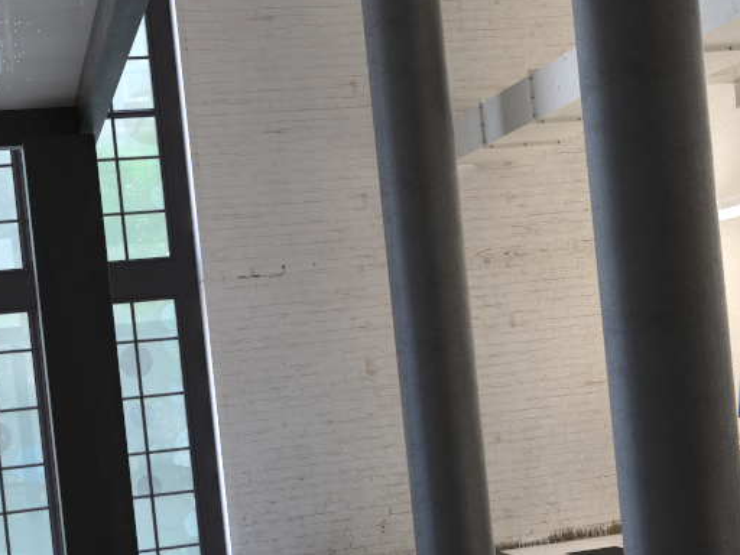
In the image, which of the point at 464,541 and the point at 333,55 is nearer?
the point at 464,541

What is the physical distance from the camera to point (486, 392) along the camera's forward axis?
9951 millimetres

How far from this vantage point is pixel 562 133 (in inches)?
355

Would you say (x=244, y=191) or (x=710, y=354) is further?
(x=244, y=191)

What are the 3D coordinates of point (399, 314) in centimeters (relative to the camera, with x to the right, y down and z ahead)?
(19, 25, 851)

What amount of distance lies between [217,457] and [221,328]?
38.6 inches

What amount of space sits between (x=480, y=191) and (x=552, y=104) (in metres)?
2.05

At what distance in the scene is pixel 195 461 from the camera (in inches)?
376

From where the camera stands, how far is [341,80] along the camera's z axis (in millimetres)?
9840

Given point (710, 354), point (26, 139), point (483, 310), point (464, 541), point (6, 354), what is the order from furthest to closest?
point (483, 310)
point (6, 354)
point (464, 541)
point (710, 354)
point (26, 139)

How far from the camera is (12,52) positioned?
8.06ft

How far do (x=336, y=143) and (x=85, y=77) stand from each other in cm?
725

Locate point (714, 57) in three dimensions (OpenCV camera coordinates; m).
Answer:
(1.80, -1.14, 6.96)

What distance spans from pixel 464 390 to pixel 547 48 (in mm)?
3252

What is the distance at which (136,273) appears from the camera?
31.3ft

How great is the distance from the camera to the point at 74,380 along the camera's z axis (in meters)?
2.81

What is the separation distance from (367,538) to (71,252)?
710cm

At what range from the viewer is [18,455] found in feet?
30.3

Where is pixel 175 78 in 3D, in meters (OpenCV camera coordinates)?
(-1.47, -1.49, 9.75)

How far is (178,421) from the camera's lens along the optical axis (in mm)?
9596

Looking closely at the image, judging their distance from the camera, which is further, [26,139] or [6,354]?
[6,354]

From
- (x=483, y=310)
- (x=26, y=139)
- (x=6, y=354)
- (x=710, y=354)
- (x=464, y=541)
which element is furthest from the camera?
(x=483, y=310)

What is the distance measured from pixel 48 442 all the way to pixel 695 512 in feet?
17.8
